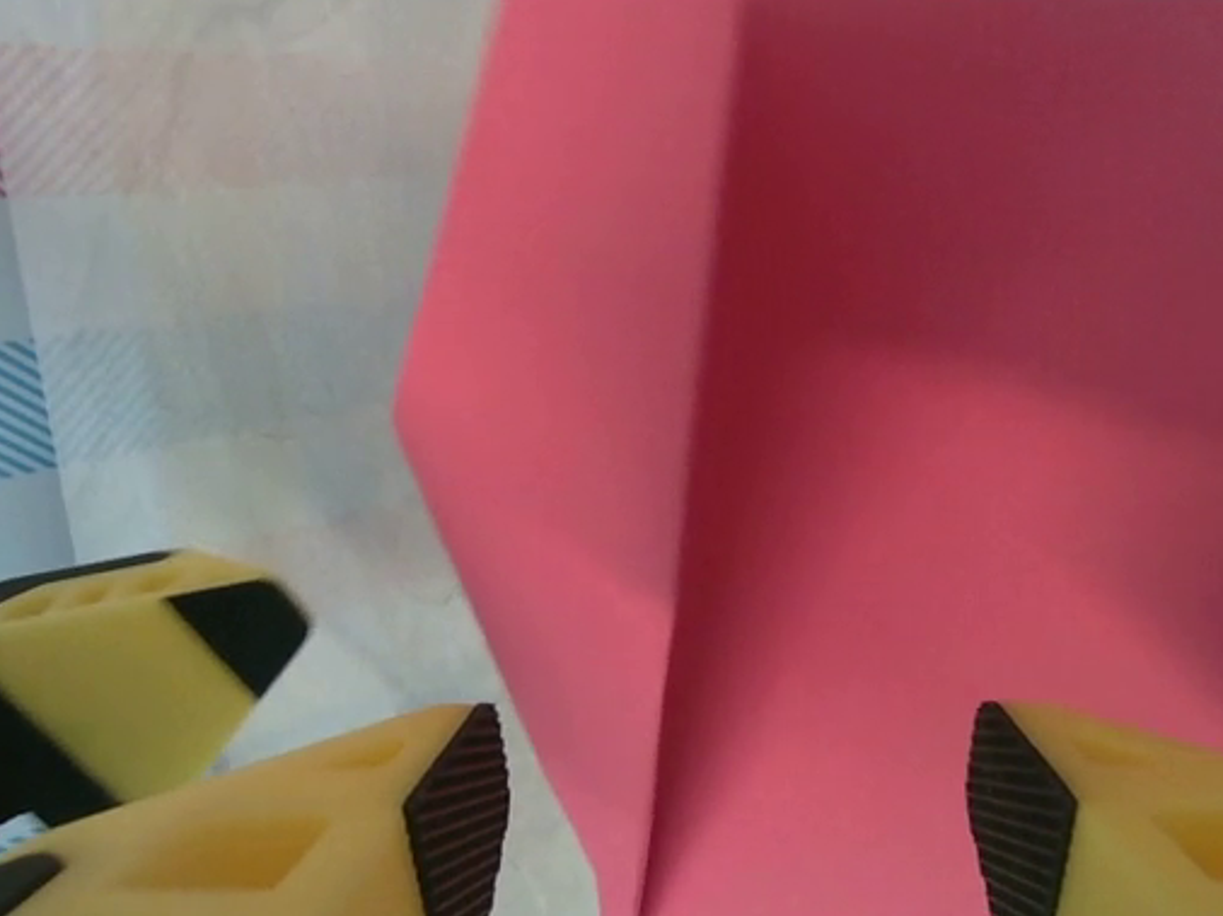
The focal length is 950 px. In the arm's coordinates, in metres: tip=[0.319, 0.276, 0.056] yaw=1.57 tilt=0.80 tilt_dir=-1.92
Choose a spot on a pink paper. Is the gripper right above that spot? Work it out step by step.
Pink paper: pixel (917, 399)
Going straight down, the gripper lands at: (968, 609)
Gap right in the image: about -0.008 m
Gap up in the image: about 0.027 m
Image right, in the arm's axes = (cos(yaw), sin(yaw)) = (cos(1.57), sin(1.57)) = (0.001, 1.000)
Image up, in the arm's axes = (-sin(yaw), cos(yaw)) = (-1.000, 0.001)
Move = gap right * image right + gap up * image up = -0.008 * (0.001, 1.000) + 0.027 * (-1.000, 0.001) = (-0.027, -0.008) m
Target = tip + move = (0.319, 0.276) + (-0.027, -0.008) = (0.292, 0.268) m
Distance to move = sqrt((-0.027)^2 + (-0.008)^2) = 0.028 m
Lined up (within 0.02 m)? 0.028 >= 0.02, so no
